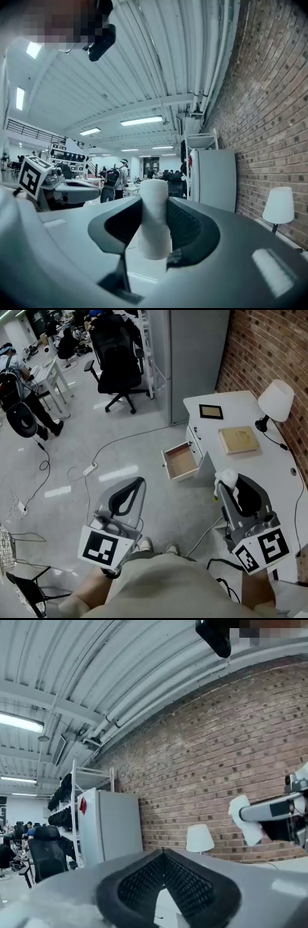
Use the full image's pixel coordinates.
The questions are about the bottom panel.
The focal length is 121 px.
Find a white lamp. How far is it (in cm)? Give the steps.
Location: (199, 838)
Edges: (186, 838), (212, 838)
Size in the image = 212 - 186 = 26 px
Actual size ≈ 18.2 cm
Depth = focal length * actual size / size in the image = 121 * 18.2 / 26 = 84.7 cm
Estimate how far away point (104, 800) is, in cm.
106.7
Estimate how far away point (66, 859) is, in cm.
121.6
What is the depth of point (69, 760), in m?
2.339
